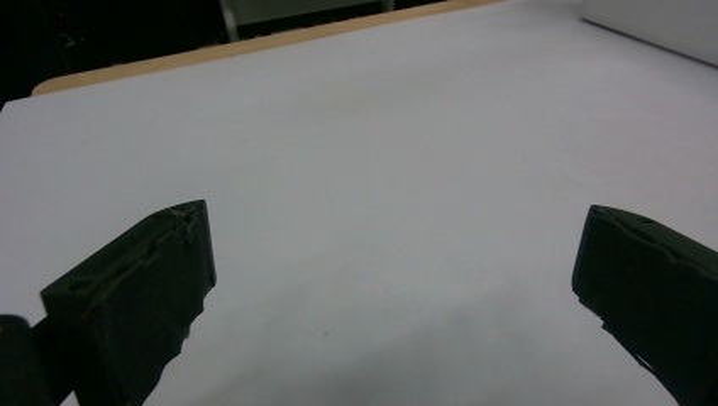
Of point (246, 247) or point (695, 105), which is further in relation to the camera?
point (695, 105)

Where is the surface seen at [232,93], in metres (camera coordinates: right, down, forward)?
(-0.111, -0.096, 0.321)

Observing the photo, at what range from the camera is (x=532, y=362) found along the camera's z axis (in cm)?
14.8

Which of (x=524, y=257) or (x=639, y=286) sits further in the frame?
(x=524, y=257)

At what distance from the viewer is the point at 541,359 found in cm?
14.9

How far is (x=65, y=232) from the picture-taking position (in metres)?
0.207

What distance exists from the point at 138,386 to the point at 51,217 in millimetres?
209

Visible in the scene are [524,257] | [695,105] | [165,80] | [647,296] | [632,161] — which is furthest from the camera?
[165,80]

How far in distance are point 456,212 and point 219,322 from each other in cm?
13.6

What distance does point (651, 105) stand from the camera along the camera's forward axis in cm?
28.8

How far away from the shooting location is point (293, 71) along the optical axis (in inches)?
13.77

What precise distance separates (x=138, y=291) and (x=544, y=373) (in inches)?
5.82

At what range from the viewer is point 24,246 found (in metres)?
0.200

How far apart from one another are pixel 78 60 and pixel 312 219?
163.6 cm

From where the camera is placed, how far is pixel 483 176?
0.760 feet

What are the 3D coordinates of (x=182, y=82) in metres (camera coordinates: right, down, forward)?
(-0.166, -0.114, 0.342)

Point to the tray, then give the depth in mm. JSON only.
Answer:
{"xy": [661, 26], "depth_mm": 356}

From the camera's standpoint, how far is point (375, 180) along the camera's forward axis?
0.233 metres
